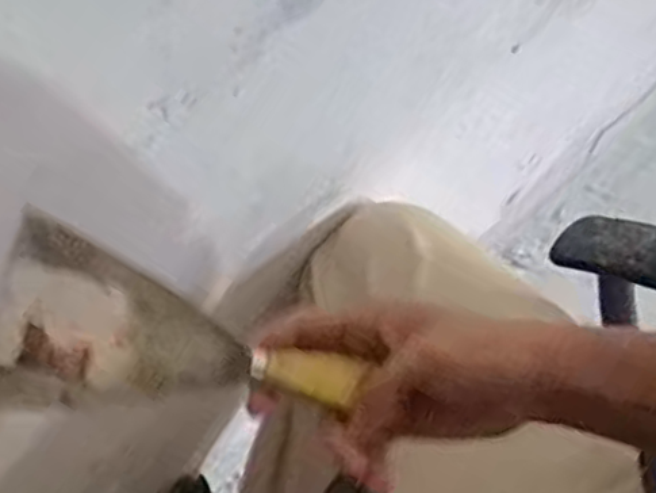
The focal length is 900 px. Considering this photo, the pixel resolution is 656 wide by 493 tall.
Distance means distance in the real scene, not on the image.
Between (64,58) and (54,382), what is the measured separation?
0.153 metres

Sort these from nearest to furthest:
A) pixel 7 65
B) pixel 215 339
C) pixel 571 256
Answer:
pixel 7 65, pixel 215 339, pixel 571 256

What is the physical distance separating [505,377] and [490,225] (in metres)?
0.823

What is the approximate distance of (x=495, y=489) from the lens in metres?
0.590

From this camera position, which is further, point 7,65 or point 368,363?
point 368,363

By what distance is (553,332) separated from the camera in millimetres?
461

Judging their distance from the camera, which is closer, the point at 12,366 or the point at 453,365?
the point at 12,366

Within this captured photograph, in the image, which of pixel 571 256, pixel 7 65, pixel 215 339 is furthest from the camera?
pixel 571 256

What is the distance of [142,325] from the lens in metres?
0.433

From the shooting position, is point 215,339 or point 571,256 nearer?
point 215,339

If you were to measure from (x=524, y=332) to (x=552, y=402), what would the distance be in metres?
0.041

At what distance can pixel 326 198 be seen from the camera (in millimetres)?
702

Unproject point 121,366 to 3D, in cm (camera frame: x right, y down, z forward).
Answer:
(-10.0, 5.8, 42.8)

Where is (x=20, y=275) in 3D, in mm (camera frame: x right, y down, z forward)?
(-147, 14, 423)

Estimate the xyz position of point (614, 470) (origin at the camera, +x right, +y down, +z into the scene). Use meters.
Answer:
(0.182, 0.143, 0.578)

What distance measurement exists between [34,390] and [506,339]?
0.761 ft

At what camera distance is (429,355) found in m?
0.456

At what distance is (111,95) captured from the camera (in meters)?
0.463

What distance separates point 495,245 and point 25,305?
95.8 centimetres

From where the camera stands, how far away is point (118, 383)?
42.6 cm

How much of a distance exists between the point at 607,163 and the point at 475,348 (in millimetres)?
996

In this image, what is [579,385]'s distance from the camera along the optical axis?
458 mm

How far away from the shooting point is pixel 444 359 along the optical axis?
0.455m
